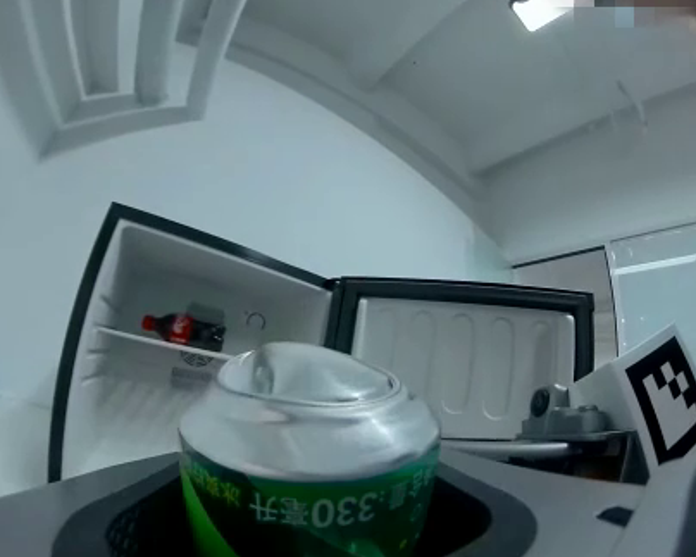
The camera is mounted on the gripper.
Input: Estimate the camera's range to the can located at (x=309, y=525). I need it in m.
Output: 0.057 meters.
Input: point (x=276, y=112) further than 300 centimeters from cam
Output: No.
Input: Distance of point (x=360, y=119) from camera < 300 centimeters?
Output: Yes.
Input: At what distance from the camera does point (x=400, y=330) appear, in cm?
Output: 41.3 centimeters.
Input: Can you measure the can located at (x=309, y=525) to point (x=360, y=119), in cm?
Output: 194.5 centimeters.
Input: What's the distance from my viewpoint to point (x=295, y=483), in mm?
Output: 59 millimeters.
